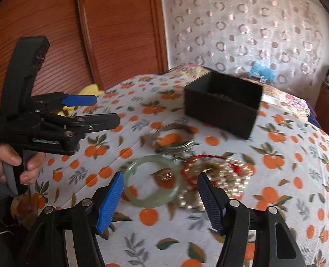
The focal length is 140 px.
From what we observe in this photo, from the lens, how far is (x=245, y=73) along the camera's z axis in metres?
1.622

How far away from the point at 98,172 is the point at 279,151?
0.931 feet

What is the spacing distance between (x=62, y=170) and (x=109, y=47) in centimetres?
91.1

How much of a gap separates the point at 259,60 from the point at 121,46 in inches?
67.51

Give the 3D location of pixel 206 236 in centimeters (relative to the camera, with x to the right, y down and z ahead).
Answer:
(4.3, 10.2, 10.8)

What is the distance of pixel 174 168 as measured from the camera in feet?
0.575

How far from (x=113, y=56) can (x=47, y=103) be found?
2.921 ft

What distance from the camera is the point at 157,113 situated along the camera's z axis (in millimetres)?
275

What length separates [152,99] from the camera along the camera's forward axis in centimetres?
32.1

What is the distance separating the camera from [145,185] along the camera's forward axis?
16.0 centimetres

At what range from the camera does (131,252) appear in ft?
0.327

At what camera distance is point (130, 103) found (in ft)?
1.038

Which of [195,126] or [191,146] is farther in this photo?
[195,126]

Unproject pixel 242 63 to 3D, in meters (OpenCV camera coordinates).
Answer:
(1.088, -0.990, 1.559)

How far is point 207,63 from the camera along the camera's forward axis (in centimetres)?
188.0

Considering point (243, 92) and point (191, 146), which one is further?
point (243, 92)

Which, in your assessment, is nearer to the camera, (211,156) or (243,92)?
(211,156)
